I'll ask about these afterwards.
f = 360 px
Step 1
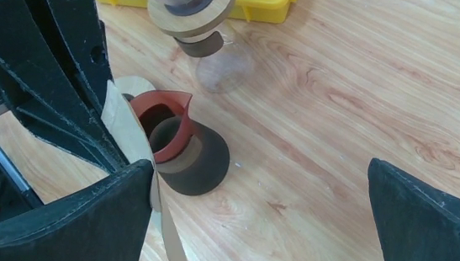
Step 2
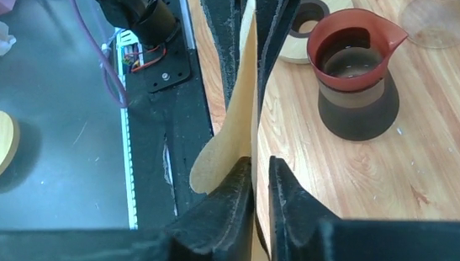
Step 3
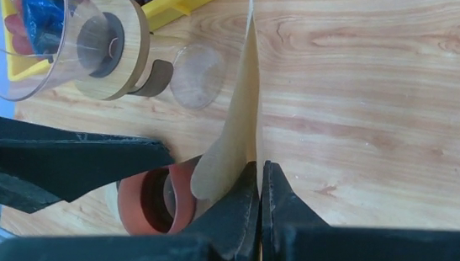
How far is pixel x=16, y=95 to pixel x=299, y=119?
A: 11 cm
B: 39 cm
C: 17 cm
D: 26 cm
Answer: D
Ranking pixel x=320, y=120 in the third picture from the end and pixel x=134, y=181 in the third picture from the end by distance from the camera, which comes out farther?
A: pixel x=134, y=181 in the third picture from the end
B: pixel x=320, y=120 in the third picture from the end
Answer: B
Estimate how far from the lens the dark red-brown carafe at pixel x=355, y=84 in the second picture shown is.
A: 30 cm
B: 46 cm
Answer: A
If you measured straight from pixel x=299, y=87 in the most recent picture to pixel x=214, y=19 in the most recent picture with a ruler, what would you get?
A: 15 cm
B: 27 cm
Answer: A
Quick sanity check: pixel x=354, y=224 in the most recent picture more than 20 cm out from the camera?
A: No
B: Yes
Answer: B
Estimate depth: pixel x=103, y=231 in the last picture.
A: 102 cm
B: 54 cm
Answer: B
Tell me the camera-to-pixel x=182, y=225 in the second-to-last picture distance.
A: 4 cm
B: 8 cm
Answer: B
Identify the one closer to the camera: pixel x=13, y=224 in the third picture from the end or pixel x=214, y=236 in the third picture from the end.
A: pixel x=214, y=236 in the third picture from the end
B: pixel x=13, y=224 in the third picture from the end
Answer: B
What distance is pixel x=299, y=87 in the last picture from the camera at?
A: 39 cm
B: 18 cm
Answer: A
